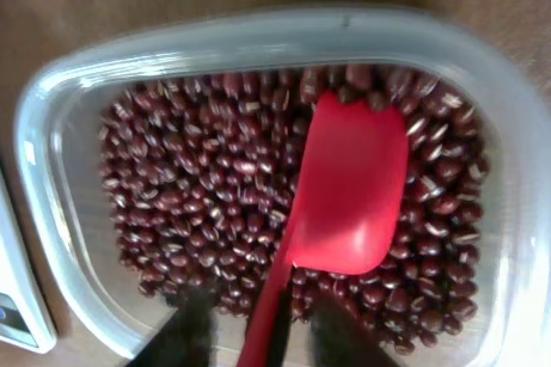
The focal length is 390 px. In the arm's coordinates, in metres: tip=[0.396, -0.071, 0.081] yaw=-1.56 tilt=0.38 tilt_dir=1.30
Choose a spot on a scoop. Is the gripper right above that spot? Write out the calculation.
Scoop: pixel (344, 214)
Where the gripper would land: (294, 260)
Error right in the image: about 0.012 m
Error up in the image: about 0.015 m
Image right, in the arm's axes = (cos(yaw), sin(yaw)) = (cos(-1.56), sin(-1.56)) = (0.011, -1.000)
Image up, in the arm's axes = (-sin(yaw), cos(yaw)) = (1.000, 0.011)
Move = error right * image right + error up * image up = 0.012 * (0.011, -1.000) + 0.015 * (1.000, 0.011) = (0.015, -0.012) m
Goal = tip + move = (0.396, -0.071) + (0.015, -0.012) = (0.411, -0.083) m
Distance to move = sqrt(0.015^2 + (-0.012)^2) = 0.019 m
Lined up (within 0.02 m)? 0.019 < 0.02, so yes
